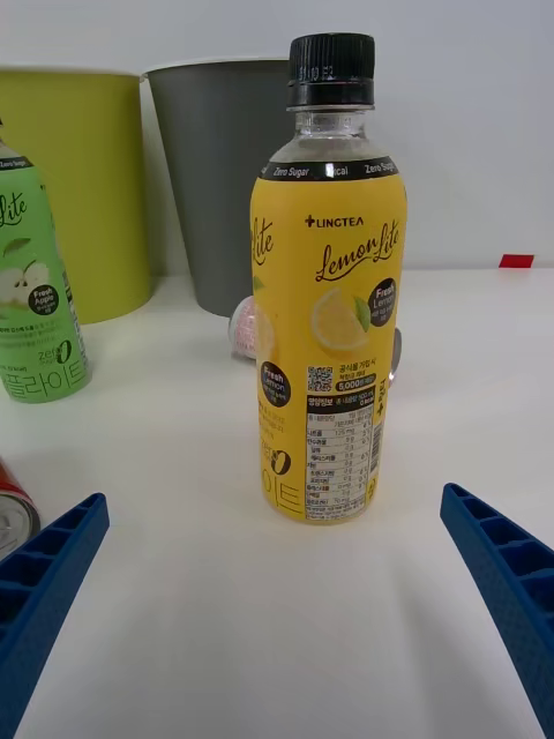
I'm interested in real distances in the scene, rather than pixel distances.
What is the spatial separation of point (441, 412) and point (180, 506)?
0.190m

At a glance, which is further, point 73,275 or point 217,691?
point 73,275

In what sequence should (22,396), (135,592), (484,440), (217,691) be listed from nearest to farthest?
(217,691) → (135,592) → (484,440) → (22,396)

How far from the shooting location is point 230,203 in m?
0.416

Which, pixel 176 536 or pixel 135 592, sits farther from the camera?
pixel 176 536

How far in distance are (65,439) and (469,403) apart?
28.6 centimetres

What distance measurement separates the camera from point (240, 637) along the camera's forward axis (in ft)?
0.600

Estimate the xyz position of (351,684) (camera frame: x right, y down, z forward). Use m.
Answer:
(0.028, 0.117, 0.166)

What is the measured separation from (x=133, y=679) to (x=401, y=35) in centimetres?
60.3

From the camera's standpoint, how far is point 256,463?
0.911 feet

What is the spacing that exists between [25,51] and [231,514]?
0.538 metres

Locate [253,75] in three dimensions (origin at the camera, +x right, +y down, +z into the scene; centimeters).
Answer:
(-1.7, -23.2, 35.3)

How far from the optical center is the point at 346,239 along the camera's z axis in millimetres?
159

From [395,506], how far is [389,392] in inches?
4.68

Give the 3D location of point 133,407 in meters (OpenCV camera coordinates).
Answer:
(-0.106, 0.027, 0.336)

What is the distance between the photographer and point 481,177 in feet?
1.846

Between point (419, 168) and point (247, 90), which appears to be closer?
point (247, 90)

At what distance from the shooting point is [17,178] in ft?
0.918

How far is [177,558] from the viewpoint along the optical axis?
21.8 centimetres

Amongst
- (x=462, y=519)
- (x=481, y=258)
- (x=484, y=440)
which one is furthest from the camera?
(x=481, y=258)

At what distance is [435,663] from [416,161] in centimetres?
54.2

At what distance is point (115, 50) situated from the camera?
481 millimetres

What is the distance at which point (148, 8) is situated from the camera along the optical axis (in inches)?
18.26
